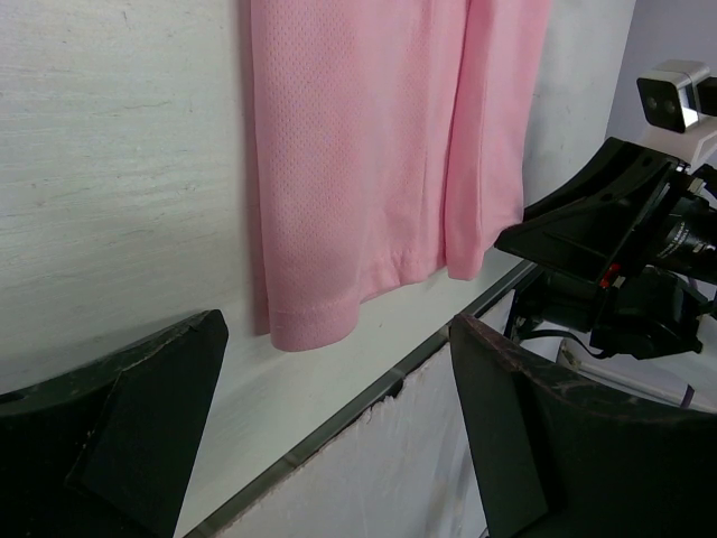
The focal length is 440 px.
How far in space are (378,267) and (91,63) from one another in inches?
5.30

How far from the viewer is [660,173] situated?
287 millimetres

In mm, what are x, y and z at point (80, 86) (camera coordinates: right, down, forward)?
(-63, -44, 102)

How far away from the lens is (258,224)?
0.16 meters

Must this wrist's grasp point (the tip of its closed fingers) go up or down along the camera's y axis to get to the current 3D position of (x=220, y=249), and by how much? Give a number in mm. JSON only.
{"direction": "up", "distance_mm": 25}

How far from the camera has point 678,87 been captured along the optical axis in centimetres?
28.8

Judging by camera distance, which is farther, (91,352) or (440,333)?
(440,333)

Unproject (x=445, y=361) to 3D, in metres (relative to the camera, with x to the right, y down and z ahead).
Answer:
(0.071, 0.066, 0.328)

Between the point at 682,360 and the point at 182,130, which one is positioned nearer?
the point at 182,130

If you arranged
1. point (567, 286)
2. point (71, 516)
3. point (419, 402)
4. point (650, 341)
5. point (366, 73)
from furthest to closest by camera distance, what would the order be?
point (567, 286) → point (650, 341) → point (419, 402) → point (366, 73) → point (71, 516)

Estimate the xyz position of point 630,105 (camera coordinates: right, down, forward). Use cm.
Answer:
(40.7, -24.3, 63.2)

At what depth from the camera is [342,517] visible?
10.56 inches

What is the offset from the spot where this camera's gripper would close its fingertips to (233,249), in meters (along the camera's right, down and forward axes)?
(-0.034, -0.025, 0.001)

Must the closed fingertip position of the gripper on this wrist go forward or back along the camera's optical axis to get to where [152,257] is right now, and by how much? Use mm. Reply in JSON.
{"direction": "back", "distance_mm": 22}

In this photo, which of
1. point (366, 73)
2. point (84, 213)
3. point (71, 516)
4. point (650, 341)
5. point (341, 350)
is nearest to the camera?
point (71, 516)

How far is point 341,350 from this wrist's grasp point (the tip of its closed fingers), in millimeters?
75

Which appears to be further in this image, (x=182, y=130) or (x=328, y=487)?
(x=328, y=487)

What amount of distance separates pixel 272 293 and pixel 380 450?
0.553 feet

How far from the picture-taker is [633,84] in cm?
62.0

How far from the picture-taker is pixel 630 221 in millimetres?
298

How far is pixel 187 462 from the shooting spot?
0.12 m

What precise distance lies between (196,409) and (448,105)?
0.20 m

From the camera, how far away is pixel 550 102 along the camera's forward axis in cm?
38.4

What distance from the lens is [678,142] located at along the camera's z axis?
307 millimetres

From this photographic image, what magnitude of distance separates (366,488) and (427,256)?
158 mm

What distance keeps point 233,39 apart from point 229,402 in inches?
4.95

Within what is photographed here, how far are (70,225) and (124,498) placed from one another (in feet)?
0.21
